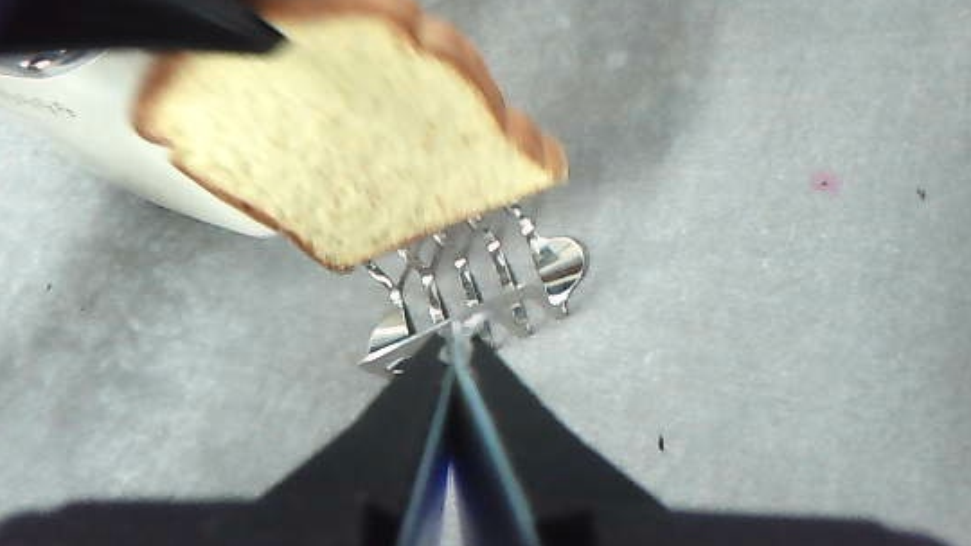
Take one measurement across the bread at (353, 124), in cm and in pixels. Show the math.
Physical size ≈ 9.2 cm
Endpoints: (251, 214), (458, 33)
Size in the image = √((458 − 251)² + (214 − 33)²) = 275 px
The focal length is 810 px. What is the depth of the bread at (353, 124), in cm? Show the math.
Distance from the camera = focal length × physical size / size in the image = 810 × 9.2 / 275 = 27.1 cm
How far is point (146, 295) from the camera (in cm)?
48.0
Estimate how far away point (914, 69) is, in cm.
36.5
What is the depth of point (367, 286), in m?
0.423
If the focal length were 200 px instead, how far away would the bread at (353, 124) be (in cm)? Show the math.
Distance from the camera = focal length × physical size / size in the image = 200 × 9.2 / 275 = 6.7 cm
